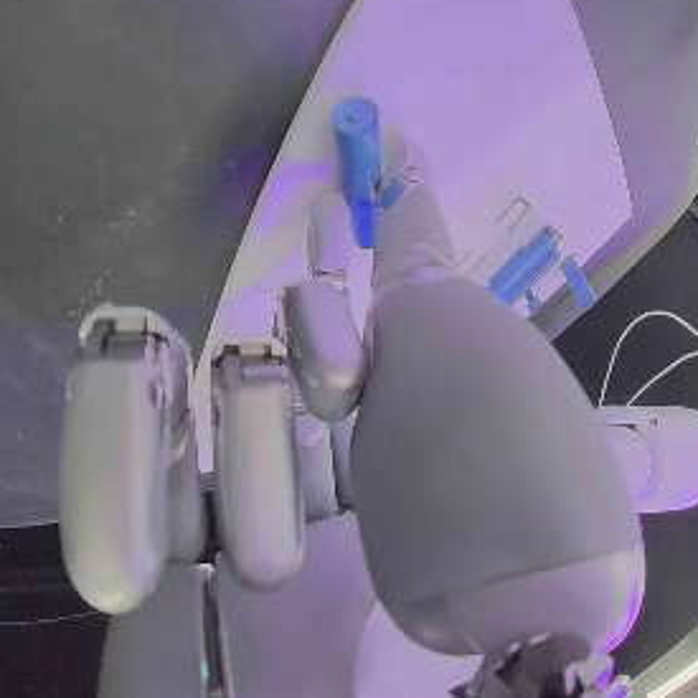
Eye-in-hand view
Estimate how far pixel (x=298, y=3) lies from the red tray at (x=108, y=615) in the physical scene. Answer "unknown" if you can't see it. unknown
Distance from camera to pixel (x=531, y=140): does it exceed 200mm? Write 1 for yes and 0 for no. 0
At which pixel can you see a blue peg, and how far away, in mm? Answer "unknown" if you can't see it. (x=361, y=161), 101mm
